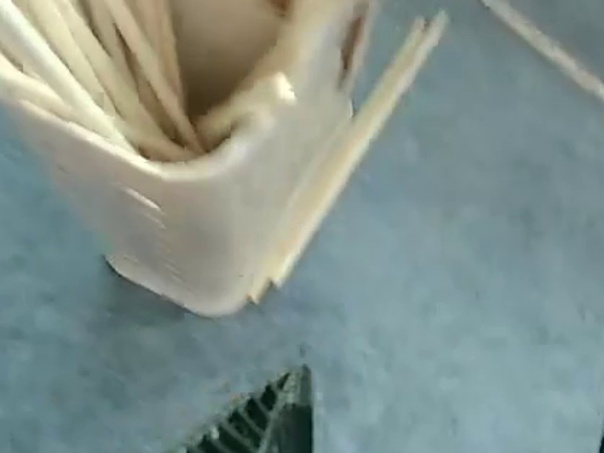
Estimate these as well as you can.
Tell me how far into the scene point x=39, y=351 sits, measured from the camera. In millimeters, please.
Its depth is about 301 millimeters.
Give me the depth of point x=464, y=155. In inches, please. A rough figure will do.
Somewhere near 14 inches.
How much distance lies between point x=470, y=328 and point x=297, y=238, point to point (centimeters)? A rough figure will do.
I get 10 centimeters.
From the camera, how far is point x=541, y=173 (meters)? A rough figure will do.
Roughly 0.36 meters.
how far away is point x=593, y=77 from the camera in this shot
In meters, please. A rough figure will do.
Estimated at 0.39 meters.
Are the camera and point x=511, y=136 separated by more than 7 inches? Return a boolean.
true
